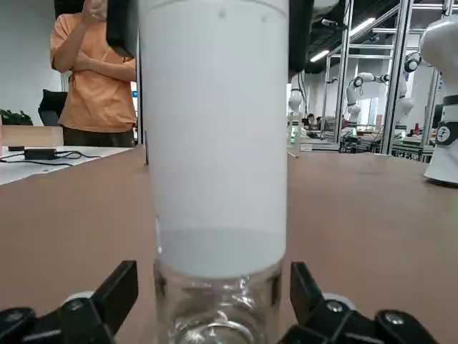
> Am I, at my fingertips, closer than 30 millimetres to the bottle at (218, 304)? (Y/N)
N
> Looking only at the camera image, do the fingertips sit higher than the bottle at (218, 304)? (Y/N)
Y
